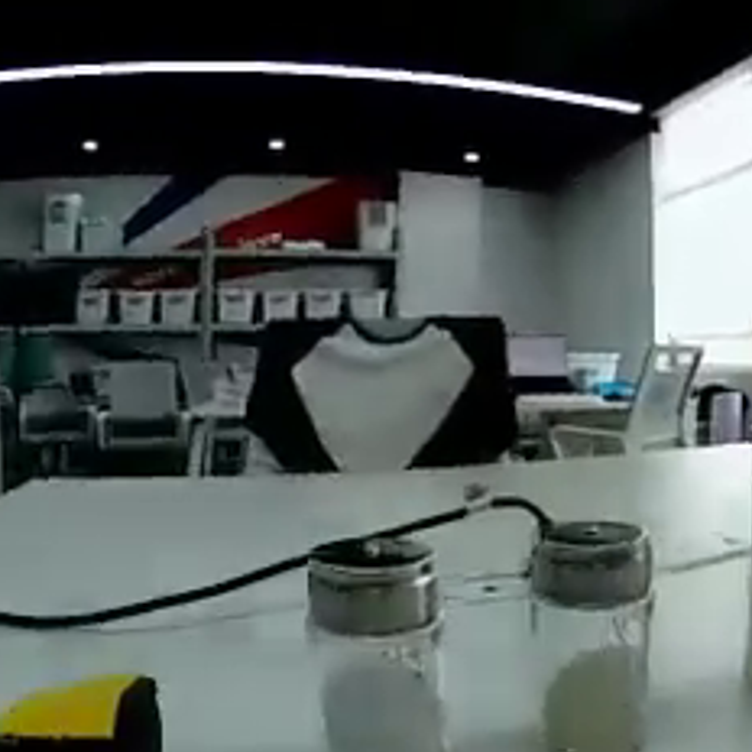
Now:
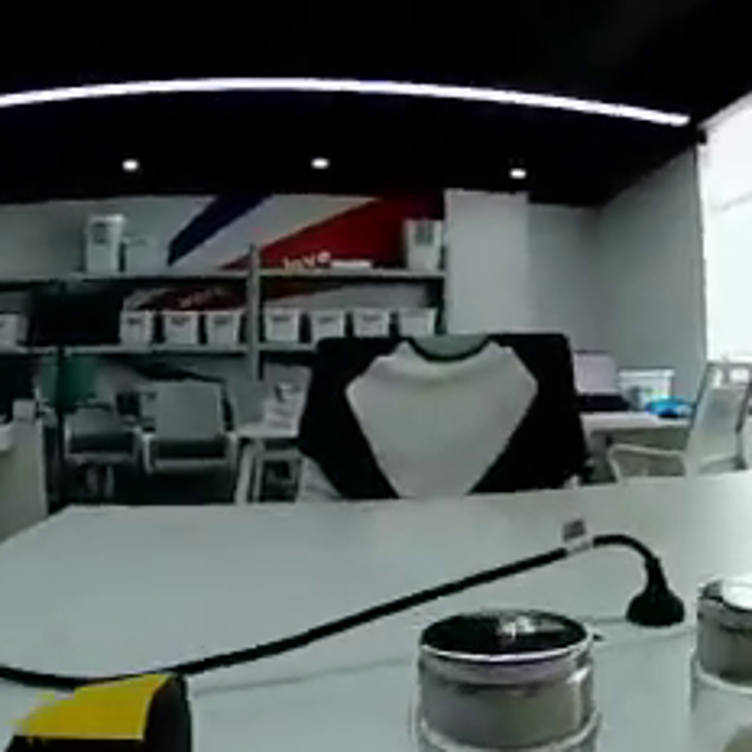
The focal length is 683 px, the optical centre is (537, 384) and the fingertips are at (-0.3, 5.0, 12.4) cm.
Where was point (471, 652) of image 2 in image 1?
[346, 565]
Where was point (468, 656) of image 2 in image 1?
[344, 568]
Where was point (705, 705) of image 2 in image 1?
[543, 627]
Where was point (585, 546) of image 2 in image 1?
[483, 506]
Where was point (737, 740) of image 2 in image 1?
[575, 659]
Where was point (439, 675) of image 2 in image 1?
[319, 577]
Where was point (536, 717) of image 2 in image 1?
[391, 612]
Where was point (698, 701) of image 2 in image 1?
[537, 624]
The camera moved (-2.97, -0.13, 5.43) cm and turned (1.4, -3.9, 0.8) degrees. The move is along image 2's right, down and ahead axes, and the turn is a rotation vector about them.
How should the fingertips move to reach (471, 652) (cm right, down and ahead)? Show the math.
Match in image 1: (346, 565)
Lens distortion: too large to triangulate
Estimated depth ≈ 14.9 cm
Right of the camera ≈ -1.5 cm
Down from the camera ≈ 6.2 cm
Offset = (right, down, depth) − fingertips = (-1.5, 6.2, 14.9) − (-0.3, 5.0, 12.4) = (-1.2, 1.2, 2.5) cm
Is that point where the fingertips would close? no
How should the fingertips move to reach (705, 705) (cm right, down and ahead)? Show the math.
Match in image 1: (543, 627)
Lens distortion: too large to triangulate
Estimated depth ≈ 17.4 cm
Right of the camera ≈ 4.7 cm
Down from the camera ≈ 9.1 cm
Offset = (right, down, depth) − fingertips = (4.7, 9.1, 17.4) − (-0.3, 5.0, 12.4) = (5.0, 4.1, 5.0) cm
Is that point where the fingertips would close? no
